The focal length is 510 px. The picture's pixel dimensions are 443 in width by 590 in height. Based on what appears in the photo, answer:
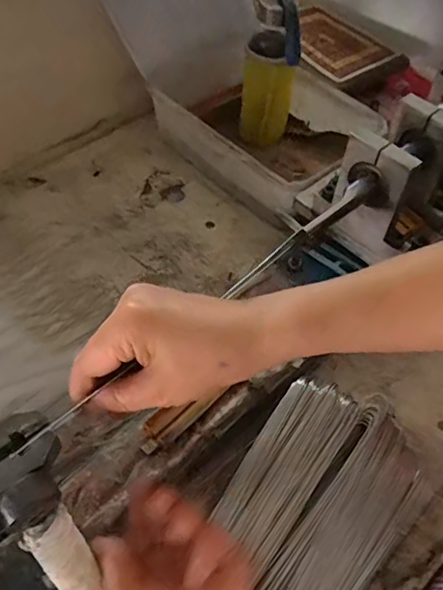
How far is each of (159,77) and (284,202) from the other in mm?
249

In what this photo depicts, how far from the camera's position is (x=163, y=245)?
1.860 feet

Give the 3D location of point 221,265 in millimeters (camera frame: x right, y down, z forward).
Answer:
(0, -32, 553)

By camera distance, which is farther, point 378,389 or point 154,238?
point 154,238

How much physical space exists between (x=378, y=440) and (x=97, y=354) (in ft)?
0.764

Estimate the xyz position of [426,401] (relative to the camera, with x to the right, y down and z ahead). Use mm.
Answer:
(189, 99, 465)

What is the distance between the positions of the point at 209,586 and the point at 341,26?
4.184 feet

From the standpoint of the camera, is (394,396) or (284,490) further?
(394,396)

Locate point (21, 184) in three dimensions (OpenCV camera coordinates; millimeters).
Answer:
(-241, -133, 616)

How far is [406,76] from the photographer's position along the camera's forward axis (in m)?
1.236

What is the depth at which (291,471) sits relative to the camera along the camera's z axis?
0.388 metres

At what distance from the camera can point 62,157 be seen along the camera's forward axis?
64.5 cm

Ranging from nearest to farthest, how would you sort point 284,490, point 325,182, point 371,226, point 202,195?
point 284,490 < point 371,226 < point 325,182 < point 202,195

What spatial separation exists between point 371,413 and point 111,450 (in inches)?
8.00

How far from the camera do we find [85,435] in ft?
1.301

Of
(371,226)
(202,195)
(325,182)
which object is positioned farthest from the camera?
(202,195)

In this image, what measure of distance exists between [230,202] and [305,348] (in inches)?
13.54

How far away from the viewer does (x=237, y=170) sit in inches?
21.97

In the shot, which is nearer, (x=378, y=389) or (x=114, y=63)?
(x=378, y=389)

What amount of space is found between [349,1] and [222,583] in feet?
4.510

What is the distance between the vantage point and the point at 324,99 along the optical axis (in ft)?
2.032

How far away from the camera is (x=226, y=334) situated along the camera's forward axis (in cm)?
28.0

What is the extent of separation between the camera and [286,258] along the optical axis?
50.9 cm
